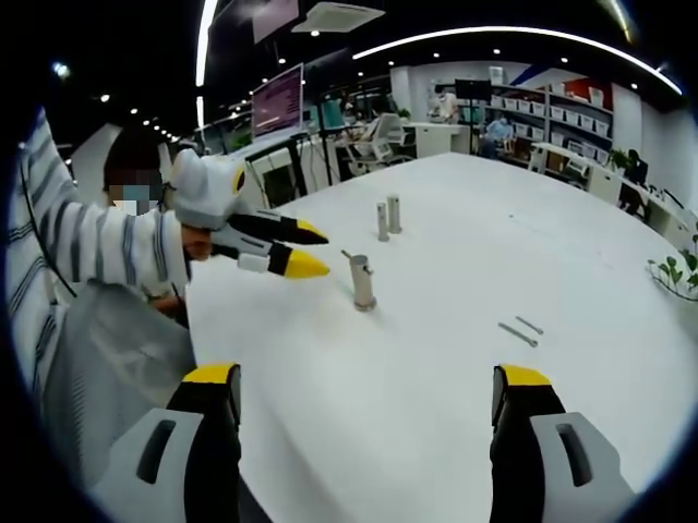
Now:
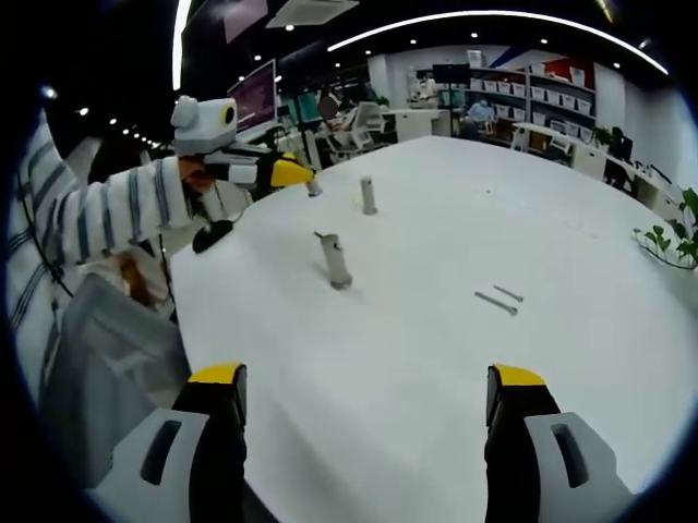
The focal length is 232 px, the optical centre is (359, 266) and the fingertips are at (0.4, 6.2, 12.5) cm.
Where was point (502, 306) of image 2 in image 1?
[524, 338]
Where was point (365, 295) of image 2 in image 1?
[389, 319]
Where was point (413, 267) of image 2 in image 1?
[438, 293]
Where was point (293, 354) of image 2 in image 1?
[312, 375]
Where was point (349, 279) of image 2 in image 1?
[373, 302]
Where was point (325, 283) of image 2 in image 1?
[349, 304]
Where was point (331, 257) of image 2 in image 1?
[357, 279]
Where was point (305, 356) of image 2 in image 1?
[325, 378]
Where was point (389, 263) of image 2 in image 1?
[415, 287]
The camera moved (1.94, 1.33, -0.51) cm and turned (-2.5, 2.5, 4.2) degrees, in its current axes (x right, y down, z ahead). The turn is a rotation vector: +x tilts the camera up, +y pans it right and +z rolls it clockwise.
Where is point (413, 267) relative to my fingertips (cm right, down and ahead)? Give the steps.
Same point in image 1: (438, 293)
Lens distortion: too large to triangulate
Depth by eye ~ 28.1 cm
Right of the camera ~ 6.7 cm
Down from the camera ~ 0.1 cm
Offset = (right, down, depth) - fingertips = (6.7, 0.1, 28.1) - (0.4, 6.2, 12.5) = (6.3, -6.1, 15.6) cm
Between the fingers? no
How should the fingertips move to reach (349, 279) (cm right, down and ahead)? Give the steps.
Same point in image 1: (373, 302)
Lens distortion: small
Without the rotation = (373, 302) rotated by (2.5, -2.5, -4.2) degrees = (365, 291)
Parallax in x = 365 - 349 = 16 px
Pixels from centre = 365 - 359 = 6 px
Depth = (focal length * move right - pixels from centre * move ahead) / parallax = (232 * 1.94 - 6 * (-0.51)) / 16 = (450.08 - (-3.06)) / 16 = 453.14 / 16 = 28.3 cm
Right of the camera = (x - centre x) * depth / focal length = (349 - 359) * 28.3 / 232 = -1.2 cm
Down from the camera = (y - centre y) * depth / focal length = (279 - 266) * 28.3 / 232 = 1.6 cm
Offset = (right, down, depth) - fingertips = (-1.2, 1.6, 28.3) - (0.4, 6.2, 12.5) = (-1.6, -4.6, 15.8) cm
Between the fingers? no
